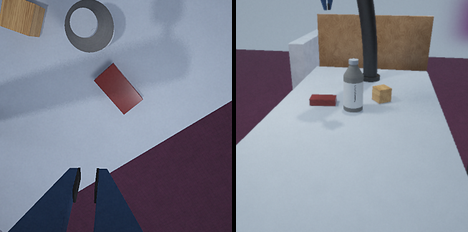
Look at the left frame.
The spot at (142, 14) sits 368 mm from the camera.
The picture puts the spot at (76, 225) at a depth of 1634 mm.
The distance between the lens and the spot at (25, 4) is 317 mm.
The depth of the block at (118, 88) is 389 mm.
Of the spot at (32, 89) and the cube at (21, 16), the camera is farther from the spot at (32, 89).
Seen from the camera, the bottle at (89, 25) lies at a depth of 220 mm.
